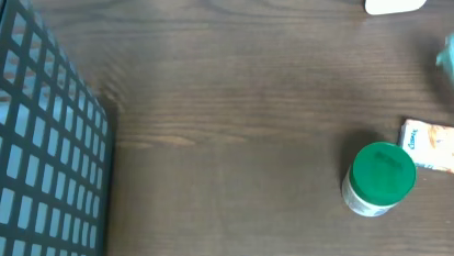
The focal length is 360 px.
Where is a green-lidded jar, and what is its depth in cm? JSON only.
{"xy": [381, 176], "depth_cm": 36.8}
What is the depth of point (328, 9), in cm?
54.5
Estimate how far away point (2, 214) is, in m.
0.26
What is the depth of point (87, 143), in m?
0.41
